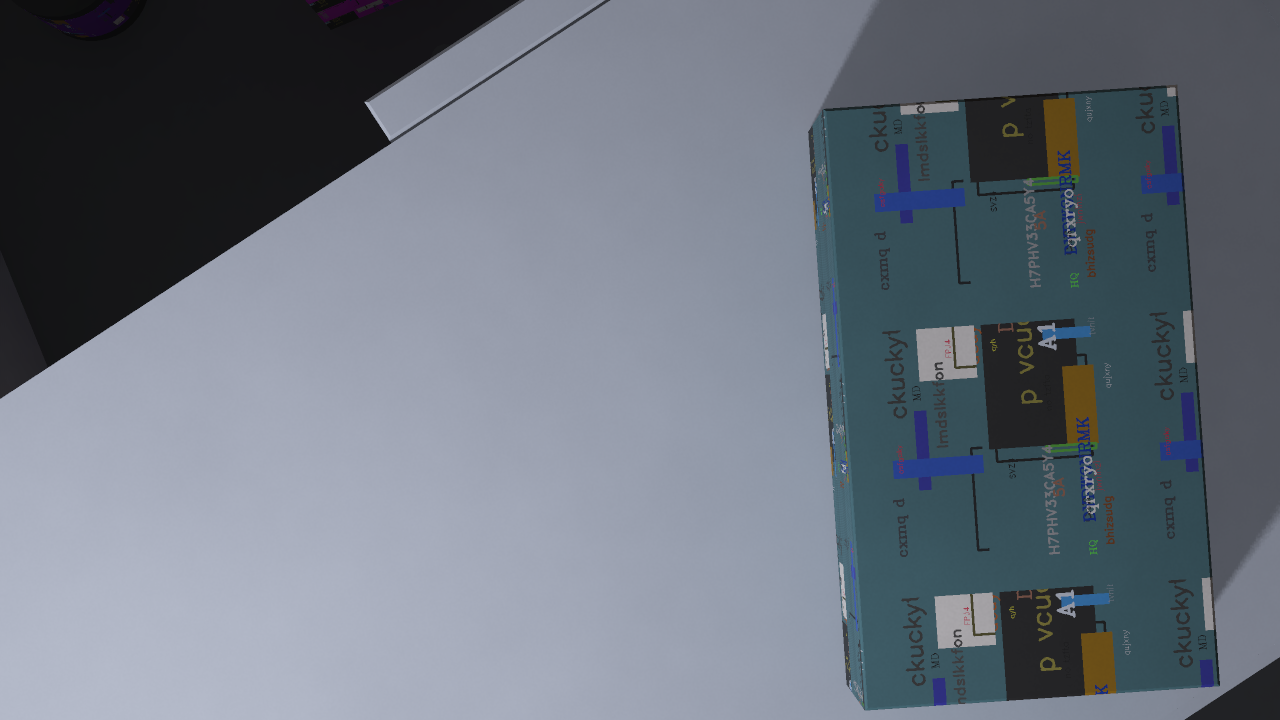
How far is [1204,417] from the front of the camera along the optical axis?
772 mm

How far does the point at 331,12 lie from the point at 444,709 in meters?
0.64

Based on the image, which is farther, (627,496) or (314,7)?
(314,7)

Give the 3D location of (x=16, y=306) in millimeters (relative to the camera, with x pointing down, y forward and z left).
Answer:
(-28, 1360, 327)

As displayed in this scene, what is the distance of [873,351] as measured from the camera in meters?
0.71

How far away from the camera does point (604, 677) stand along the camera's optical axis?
30.37 inches

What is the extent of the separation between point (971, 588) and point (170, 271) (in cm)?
76.1

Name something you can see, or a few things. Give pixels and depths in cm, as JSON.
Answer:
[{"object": "box", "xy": [1013, 398], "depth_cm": 70.8}]

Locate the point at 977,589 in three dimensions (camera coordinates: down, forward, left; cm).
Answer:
(6.3, 70.8, -9.2)

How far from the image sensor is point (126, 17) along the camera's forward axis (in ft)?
4.46

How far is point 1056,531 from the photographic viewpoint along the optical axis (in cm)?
70.8

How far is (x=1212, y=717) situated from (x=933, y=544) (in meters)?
0.72

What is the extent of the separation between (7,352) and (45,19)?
0.553ft

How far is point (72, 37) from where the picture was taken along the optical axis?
1.38m

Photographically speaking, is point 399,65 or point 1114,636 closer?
point 1114,636

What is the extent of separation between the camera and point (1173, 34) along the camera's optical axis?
0.77m

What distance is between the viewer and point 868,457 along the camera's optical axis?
0.71 metres

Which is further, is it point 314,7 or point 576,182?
point 314,7
